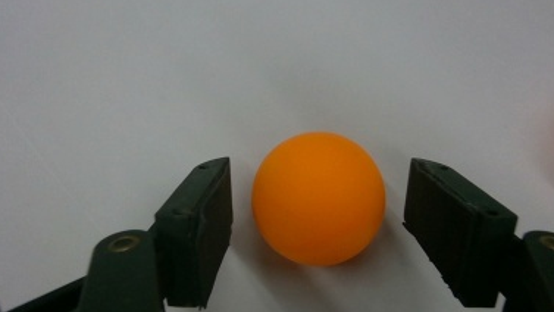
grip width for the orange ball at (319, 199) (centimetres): 3.8
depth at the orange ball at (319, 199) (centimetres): 8.3
